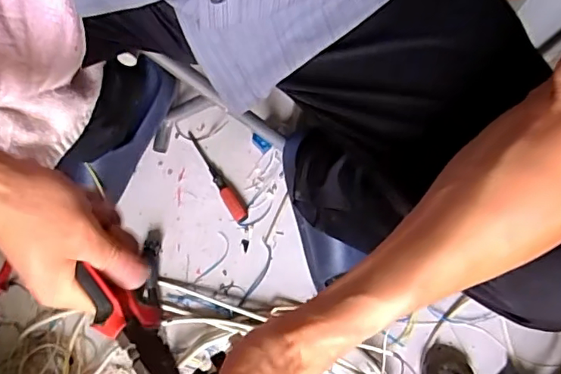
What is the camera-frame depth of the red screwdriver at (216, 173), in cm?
81.6
